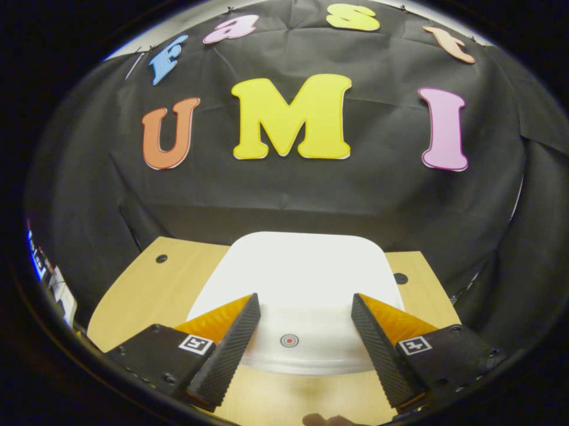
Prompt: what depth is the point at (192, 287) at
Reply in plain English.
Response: About 50.8 cm.

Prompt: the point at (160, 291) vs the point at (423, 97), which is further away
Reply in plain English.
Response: It would be the point at (160, 291).

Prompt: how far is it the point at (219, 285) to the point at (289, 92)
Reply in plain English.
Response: 53.6 cm

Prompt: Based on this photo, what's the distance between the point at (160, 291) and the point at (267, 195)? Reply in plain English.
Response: 51.5 cm

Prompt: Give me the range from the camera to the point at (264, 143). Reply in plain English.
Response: Around 51.6 cm.

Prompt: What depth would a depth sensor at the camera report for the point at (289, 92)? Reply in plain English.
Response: Roughly 43.0 cm.

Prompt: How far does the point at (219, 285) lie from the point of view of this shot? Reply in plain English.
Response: It's about 18.9 cm away.

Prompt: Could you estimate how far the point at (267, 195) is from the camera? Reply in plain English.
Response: Depth: 58.1 cm.

